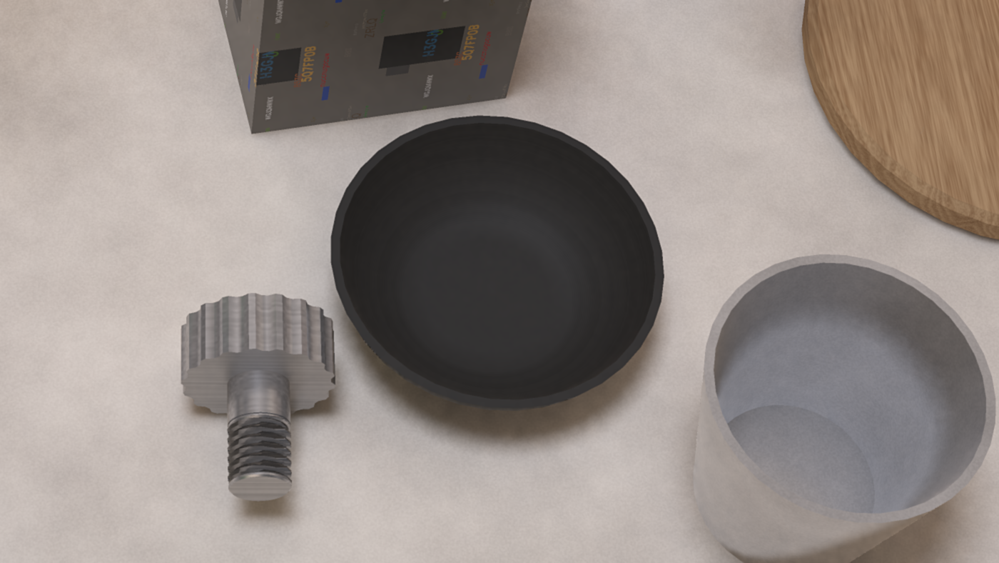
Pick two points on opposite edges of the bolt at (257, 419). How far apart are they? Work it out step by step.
Physical size ≈ 6.3 cm
Edge pixels: (257, 294), (257, 500)
Size in pixels = 500 - 294 = 206 px
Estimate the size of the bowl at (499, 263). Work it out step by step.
Physical size ≈ 10.9 cm
Edge pixels: (332, 230), (661, 296)
Size in pixels = sqrt((661 - 332)^2 + (296 - 230)^2) = 336 px
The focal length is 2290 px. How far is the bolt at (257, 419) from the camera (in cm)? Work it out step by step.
Depth = focal length * physical size / size in pixels = 2290 * 6.3 / 206 = 70.0 cm
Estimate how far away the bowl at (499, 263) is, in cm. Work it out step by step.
Depth = focal length * physical size / size in pixels = 2290 * 10.9 / 336 = 74.3 cm
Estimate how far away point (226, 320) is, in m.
0.700
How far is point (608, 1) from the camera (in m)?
0.838
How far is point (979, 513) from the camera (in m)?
0.757
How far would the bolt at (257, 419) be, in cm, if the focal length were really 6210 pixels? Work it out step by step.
Depth = focal length * physical size / size in pixels = 6210 * 6.3 / 206 = 189.9 cm
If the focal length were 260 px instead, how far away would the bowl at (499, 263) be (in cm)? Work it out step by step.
Depth = focal length * physical size / size in pixels = 260 * 10.9 / 336 = 8.4 cm
